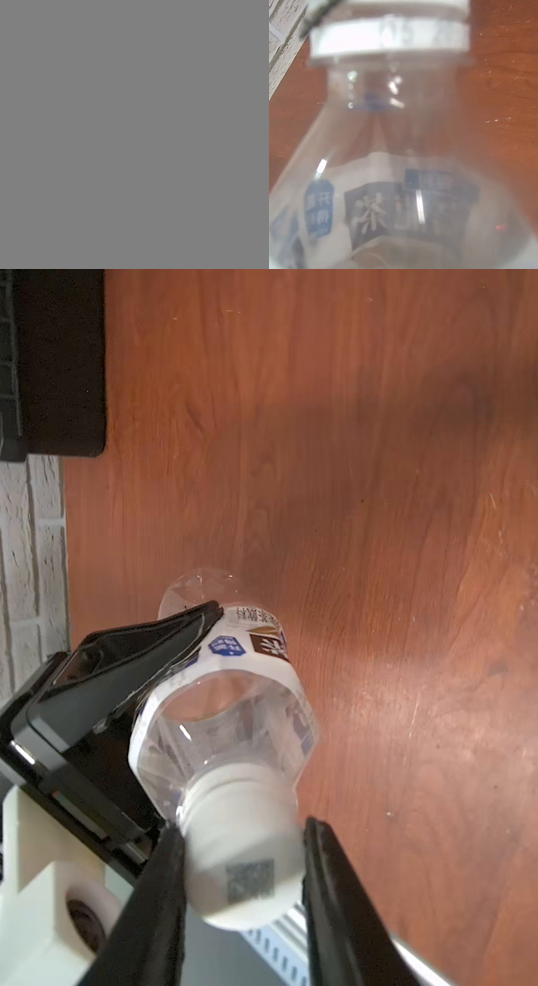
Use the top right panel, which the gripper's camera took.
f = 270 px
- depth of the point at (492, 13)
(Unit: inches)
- Around 12.5 in.
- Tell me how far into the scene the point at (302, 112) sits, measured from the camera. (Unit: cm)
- The camera is 44.2 cm from the point at (302, 112).
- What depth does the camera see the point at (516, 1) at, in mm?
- Depth: 306 mm.
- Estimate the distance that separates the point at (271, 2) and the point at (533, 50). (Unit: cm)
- Somewhere around 51.1 cm.
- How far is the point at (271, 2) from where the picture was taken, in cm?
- It's roughly 55.1 cm from the lens.
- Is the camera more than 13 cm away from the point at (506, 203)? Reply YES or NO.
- YES
